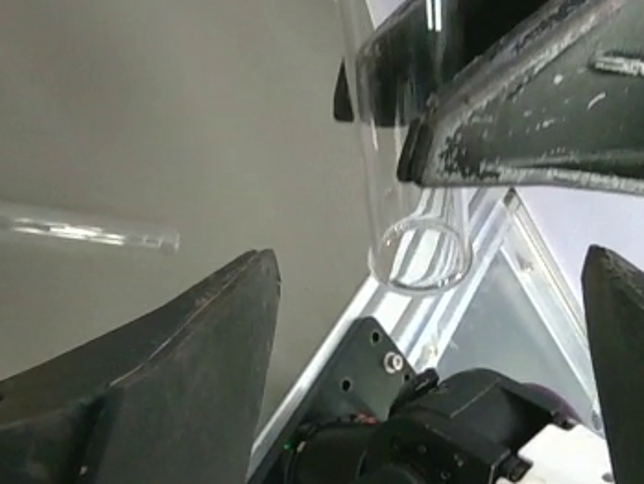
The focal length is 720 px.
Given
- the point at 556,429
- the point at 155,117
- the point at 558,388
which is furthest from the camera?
the point at 558,388

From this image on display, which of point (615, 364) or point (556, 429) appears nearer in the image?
point (615, 364)

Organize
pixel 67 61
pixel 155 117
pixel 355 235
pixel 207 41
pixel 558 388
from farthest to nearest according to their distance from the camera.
pixel 558 388, pixel 355 235, pixel 207 41, pixel 155 117, pixel 67 61

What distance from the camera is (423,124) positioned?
0.112 metres

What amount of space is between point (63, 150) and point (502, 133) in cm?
28.9

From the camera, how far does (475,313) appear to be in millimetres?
569

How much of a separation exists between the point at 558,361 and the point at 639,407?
57.7 centimetres

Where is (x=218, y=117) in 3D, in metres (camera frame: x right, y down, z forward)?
(-0.059, -0.073, 0.425)

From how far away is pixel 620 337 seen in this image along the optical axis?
0.113 meters

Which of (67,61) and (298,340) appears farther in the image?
(298,340)

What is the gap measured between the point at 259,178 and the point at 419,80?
0.333m

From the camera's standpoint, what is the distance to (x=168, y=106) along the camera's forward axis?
1.321 ft

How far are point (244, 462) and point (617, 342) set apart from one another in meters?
0.067

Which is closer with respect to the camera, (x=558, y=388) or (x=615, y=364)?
(x=615, y=364)

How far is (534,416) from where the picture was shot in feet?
1.109

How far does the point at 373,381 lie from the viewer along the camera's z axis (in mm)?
473

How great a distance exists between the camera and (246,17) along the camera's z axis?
447 mm

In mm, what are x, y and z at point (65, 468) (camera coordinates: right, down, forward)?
(-23, 20, 71)

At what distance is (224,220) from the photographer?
420 mm

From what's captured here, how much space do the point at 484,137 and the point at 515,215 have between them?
528 mm

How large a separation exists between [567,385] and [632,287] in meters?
0.583

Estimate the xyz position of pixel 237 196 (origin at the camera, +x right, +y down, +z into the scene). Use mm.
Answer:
(-48, -27, 428)

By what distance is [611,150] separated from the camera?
133 mm
